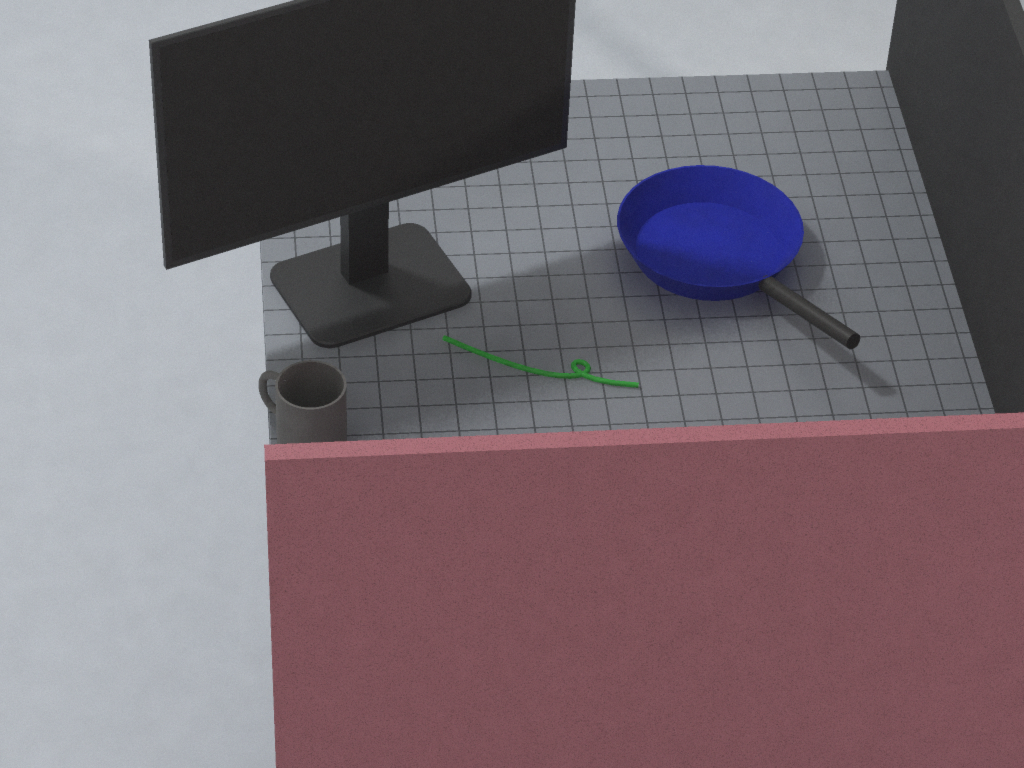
The mug near (307, 402) and the spot at (342, 442): which is further from the camera?
A) the spot at (342, 442) B) the mug near (307, 402)
B
The spot at (241, 266) and the pan near (718, 238): which is further from the camera?
A) the pan near (718, 238) B) the spot at (241, 266)
B
The spot at (130, 704) and the monitor near (351, 139): which is further from the camera?
A) the spot at (130, 704) B) the monitor near (351, 139)
A
The spot at (983, 253) and the spot at (254, 248): which is further from the camera?
A) the spot at (983, 253) B) the spot at (254, 248)
B
What's the distance from my viewpoint to the spot at (330, 216)?
A) 2.1 metres B) 3.5 metres
B
Depth of the spot at (931, 180) from the viewer?
A) 7.3 metres B) 3.7 metres
B
